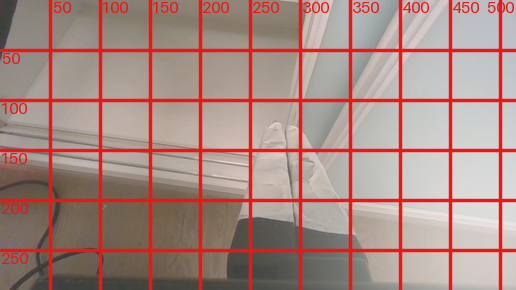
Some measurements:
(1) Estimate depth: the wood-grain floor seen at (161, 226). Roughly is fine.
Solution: 70 cm
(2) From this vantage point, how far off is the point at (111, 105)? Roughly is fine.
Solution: 76 cm
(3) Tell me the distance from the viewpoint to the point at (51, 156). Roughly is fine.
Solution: 70 cm
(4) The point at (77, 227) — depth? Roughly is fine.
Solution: 69 cm
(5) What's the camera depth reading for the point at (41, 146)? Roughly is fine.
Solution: 71 cm
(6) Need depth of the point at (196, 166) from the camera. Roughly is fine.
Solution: 70 cm
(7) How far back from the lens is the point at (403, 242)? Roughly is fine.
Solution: 72 cm
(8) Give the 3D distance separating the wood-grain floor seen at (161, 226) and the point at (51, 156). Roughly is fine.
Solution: 35 cm
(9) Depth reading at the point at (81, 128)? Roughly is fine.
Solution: 73 cm
